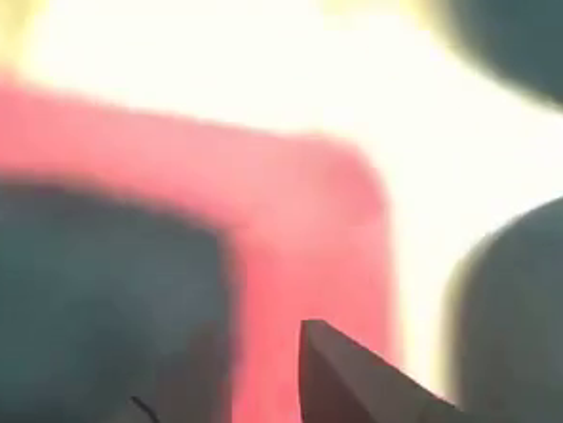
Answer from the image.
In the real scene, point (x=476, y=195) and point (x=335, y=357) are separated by 8.3in, point to point.
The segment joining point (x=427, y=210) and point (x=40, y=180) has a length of 6.2in.
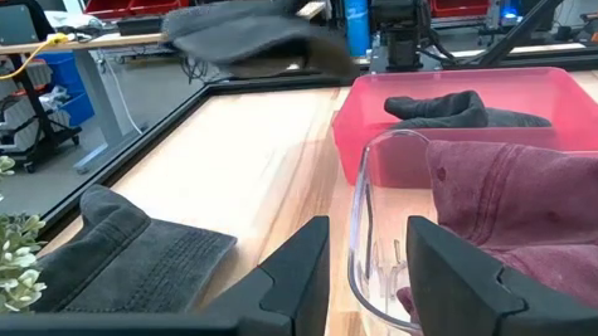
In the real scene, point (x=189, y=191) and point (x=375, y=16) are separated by 16.4in, point to point.
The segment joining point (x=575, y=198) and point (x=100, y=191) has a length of 15.7in.
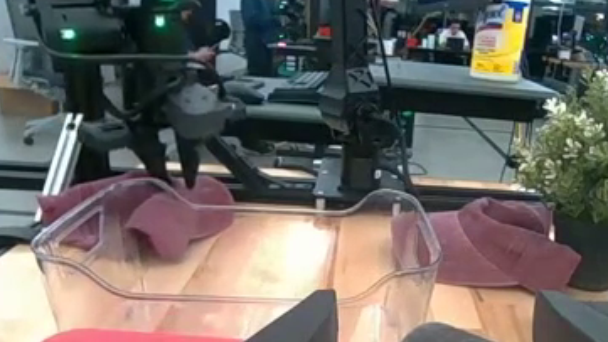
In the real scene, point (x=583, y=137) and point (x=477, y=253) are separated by 6.2in, point to point.
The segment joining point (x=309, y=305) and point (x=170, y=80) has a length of 21.3in.
